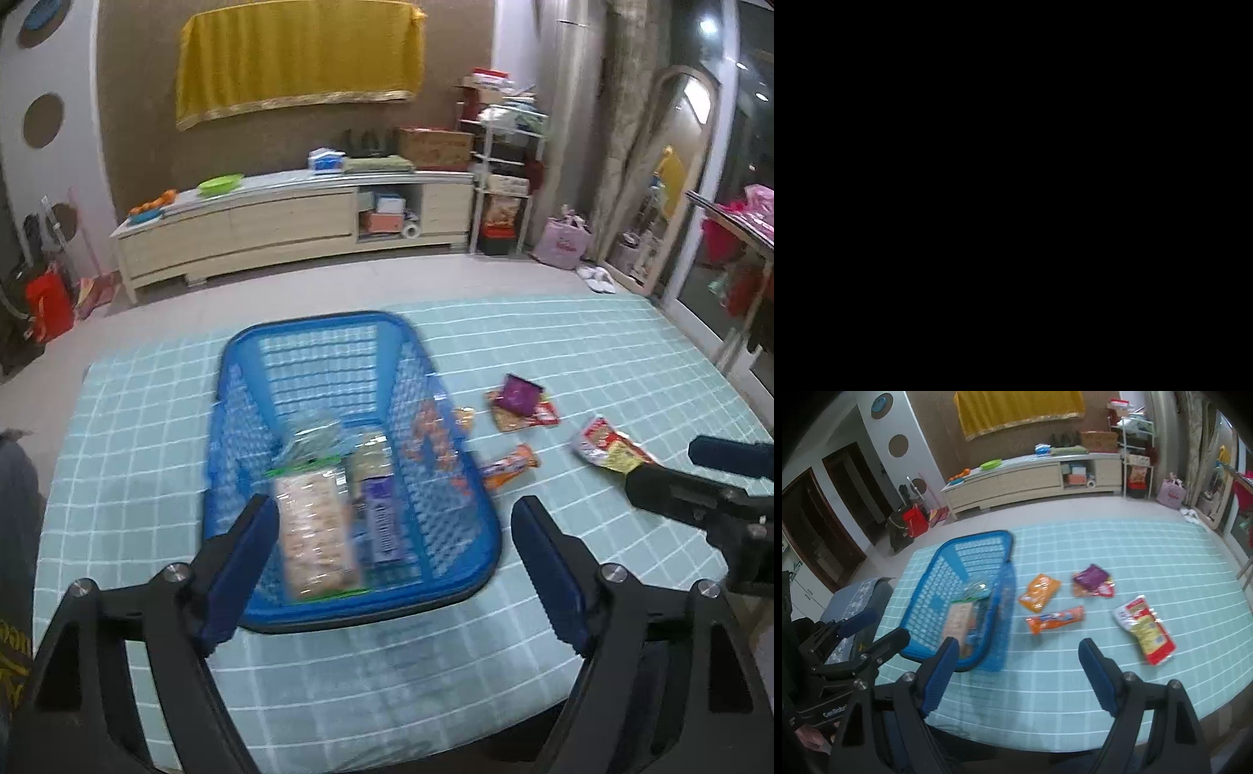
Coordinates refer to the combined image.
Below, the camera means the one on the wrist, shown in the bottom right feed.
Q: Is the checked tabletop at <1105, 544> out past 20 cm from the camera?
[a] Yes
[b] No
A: [a]
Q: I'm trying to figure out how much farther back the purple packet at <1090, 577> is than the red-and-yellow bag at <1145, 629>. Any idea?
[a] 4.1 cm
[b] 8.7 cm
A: [b]
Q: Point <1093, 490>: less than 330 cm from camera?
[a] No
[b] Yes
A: [b]
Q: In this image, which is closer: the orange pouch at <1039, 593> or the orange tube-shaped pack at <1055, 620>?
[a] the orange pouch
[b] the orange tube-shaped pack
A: [b]
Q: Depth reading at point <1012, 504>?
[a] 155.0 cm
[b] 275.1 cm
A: [a]
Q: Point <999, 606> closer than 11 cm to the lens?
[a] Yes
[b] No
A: [b]
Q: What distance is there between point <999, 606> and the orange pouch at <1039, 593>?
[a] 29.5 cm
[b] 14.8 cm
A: [b]
